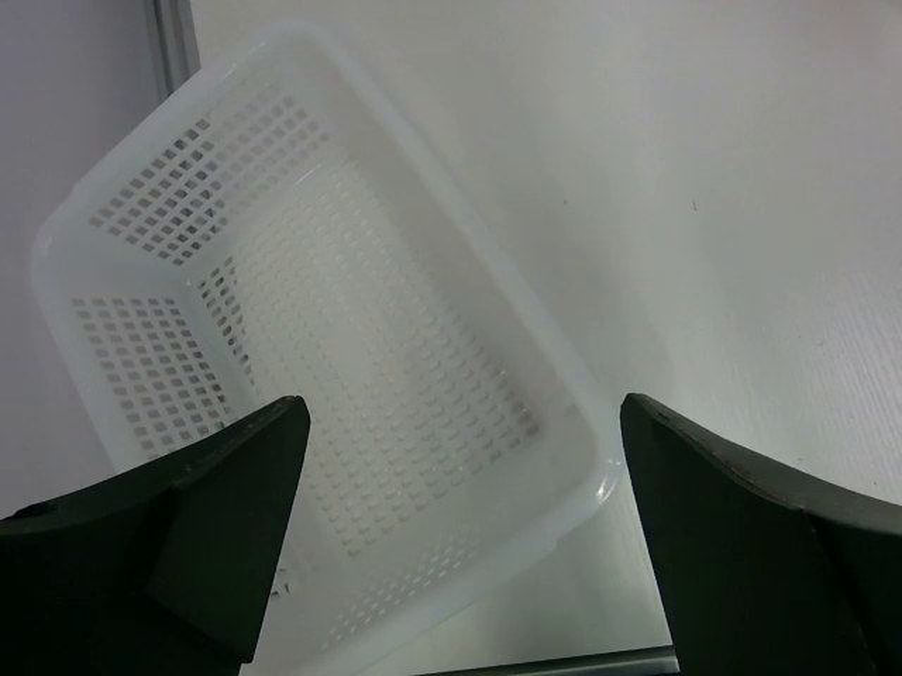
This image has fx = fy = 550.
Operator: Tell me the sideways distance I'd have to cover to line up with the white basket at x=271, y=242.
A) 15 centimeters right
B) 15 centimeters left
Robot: B) 15 centimeters left
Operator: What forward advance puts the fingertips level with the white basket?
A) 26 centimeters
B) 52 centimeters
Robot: A) 26 centimeters
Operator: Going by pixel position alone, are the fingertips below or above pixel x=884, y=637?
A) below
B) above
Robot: B) above
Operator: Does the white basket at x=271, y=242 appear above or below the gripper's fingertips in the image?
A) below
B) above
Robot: B) above
